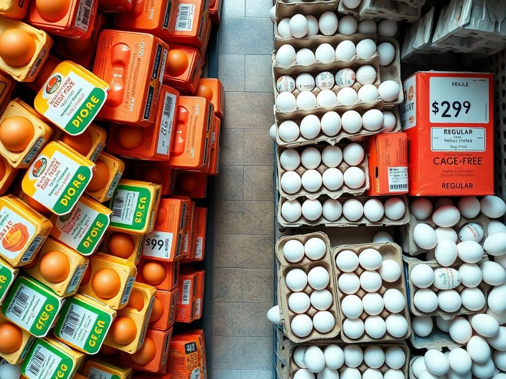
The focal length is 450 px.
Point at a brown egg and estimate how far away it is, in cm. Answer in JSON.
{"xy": [99, 176], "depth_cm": 79.2}
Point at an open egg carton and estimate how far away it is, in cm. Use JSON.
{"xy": [342, 217], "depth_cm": 91.4}
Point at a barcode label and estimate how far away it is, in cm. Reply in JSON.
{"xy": [166, 124], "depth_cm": 84.3}
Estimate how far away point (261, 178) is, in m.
1.066
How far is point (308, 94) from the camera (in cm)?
87.3
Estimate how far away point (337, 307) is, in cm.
87.8
